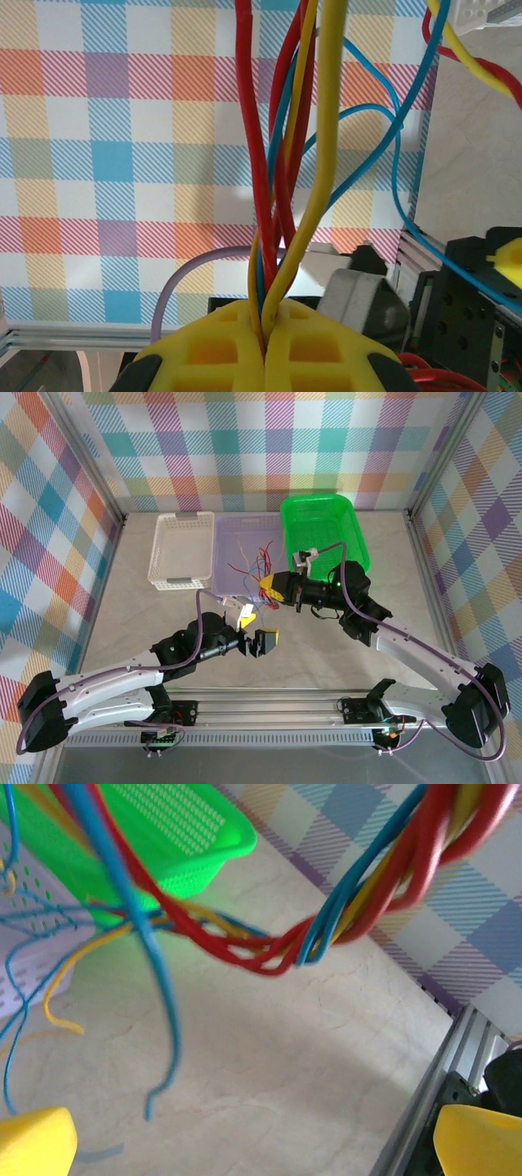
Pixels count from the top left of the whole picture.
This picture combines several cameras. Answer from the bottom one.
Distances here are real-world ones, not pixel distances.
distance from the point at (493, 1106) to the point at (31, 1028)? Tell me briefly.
About 41.1 centimeters.

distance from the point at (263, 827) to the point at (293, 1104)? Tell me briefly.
About 61.8 centimeters.

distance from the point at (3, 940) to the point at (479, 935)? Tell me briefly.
About 65.6 centimeters.

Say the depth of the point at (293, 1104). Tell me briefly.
33.6 centimeters, roughly.

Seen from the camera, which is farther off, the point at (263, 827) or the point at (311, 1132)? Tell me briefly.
Probably the point at (263, 827).

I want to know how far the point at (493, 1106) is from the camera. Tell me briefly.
Approximately 34.0 centimeters.

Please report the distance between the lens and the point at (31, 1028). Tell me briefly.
About 26.9 centimeters.

